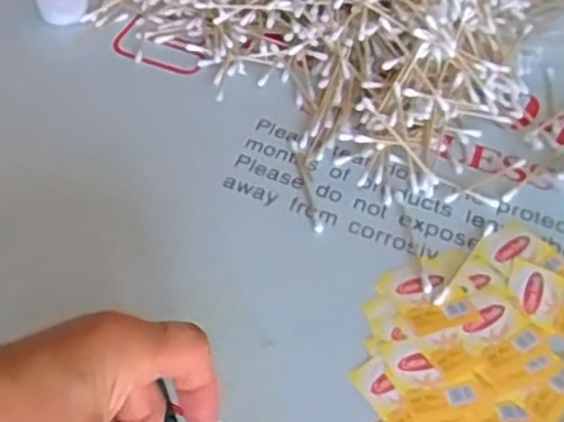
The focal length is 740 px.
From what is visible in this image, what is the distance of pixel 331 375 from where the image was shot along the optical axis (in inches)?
14.93

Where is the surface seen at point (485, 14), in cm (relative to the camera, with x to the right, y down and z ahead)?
(14.2, -13.8, 52.4)

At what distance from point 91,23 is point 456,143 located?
0.905 ft

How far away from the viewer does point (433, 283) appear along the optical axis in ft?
1.368

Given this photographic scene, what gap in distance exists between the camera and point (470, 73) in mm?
505

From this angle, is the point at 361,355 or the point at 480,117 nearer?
the point at 361,355

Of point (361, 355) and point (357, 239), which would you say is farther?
point (357, 239)

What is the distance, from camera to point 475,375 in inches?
15.24

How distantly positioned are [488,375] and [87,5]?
1.221 feet

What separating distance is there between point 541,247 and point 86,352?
0.916ft

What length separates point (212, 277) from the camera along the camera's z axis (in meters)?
0.406

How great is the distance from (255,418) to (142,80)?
0.258 metres

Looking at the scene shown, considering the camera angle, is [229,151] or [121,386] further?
[229,151]

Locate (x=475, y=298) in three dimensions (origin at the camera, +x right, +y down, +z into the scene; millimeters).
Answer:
(103, 46, 416)

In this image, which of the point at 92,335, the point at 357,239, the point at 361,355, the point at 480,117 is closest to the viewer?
the point at 92,335

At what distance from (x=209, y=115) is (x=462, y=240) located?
178mm

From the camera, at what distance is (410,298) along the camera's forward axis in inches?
16.19

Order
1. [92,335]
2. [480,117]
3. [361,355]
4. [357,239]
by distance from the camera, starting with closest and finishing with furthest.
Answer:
[92,335], [361,355], [357,239], [480,117]

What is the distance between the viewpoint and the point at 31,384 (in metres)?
0.259

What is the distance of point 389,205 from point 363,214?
1.9cm

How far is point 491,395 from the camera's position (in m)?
0.382

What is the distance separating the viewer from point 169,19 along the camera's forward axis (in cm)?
54.4

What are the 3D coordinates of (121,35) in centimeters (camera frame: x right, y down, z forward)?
(-11.8, -12.9, 52.9)
